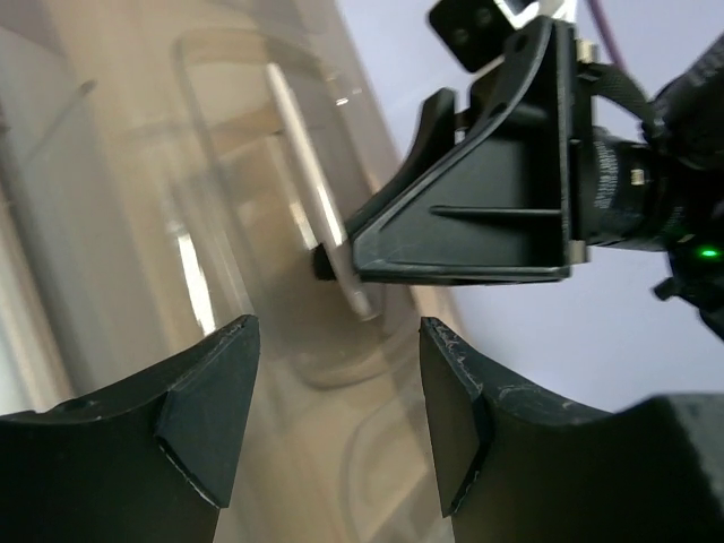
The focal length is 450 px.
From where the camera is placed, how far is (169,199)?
0.822ft

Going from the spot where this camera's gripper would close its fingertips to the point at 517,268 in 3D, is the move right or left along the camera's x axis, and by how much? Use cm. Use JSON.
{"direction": "right", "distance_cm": 6.7}

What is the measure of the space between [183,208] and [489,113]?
0.175m

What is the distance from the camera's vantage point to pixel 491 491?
0.070m

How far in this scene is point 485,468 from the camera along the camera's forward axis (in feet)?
0.242

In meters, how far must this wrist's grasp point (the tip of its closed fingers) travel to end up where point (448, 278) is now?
0.045

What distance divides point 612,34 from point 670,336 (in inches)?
16.70

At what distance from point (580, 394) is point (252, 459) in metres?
0.683

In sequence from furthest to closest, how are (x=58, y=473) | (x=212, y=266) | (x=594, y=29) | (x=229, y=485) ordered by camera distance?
(x=594, y=29), (x=212, y=266), (x=229, y=485), (x=58, y=473)

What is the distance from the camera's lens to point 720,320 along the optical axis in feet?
0.760

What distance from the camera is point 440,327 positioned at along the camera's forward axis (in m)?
0.130

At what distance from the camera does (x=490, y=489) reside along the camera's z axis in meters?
0.071

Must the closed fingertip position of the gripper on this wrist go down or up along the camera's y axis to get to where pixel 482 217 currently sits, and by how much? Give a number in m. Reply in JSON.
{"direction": "up", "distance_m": 0.038}

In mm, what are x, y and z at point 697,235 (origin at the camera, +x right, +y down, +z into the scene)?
(177, -21, 226)

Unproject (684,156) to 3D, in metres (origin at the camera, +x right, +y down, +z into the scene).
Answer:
(0.155, -0.056, 0.206)

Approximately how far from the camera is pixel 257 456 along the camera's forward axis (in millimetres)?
245

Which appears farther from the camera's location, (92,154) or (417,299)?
(417,299)

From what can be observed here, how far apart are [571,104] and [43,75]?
247 millimetres

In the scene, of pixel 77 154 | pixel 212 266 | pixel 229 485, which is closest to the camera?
pixel 229 485

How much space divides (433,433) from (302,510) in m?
0.169

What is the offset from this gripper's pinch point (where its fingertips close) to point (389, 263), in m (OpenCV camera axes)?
(0.018, -0.021, 0.004)

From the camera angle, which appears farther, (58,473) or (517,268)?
(517,268)

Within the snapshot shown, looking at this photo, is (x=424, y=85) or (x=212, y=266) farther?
(x=424, y=85)

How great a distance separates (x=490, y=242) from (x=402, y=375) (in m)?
0.184

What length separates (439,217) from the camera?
0.160 m

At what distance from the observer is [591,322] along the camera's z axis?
68.5 cm

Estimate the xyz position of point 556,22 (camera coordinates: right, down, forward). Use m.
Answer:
(0.077, -0.096, 0.166)
